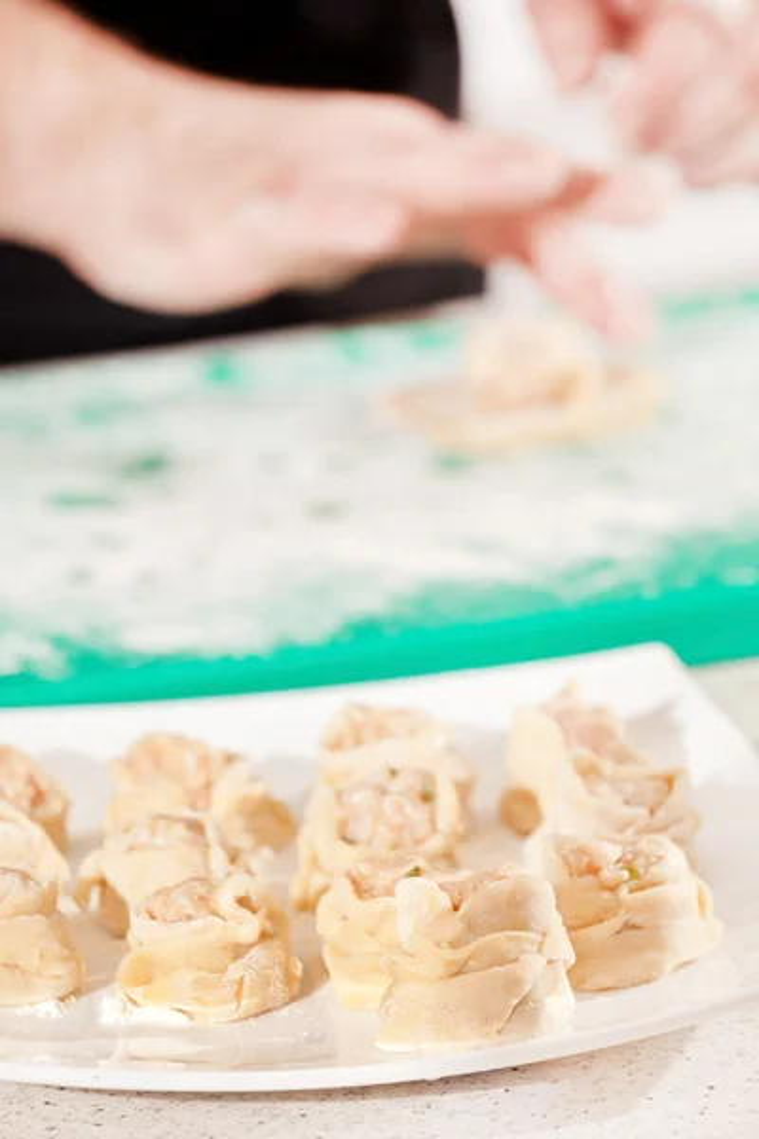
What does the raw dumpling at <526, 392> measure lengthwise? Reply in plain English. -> The span of the raw dumpling at <526, 392> along its longest direction is 8.5cm.
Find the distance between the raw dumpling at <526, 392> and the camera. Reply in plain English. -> The camera sees the raw dumpling at <526, 392> at a depth of 72.5cm.
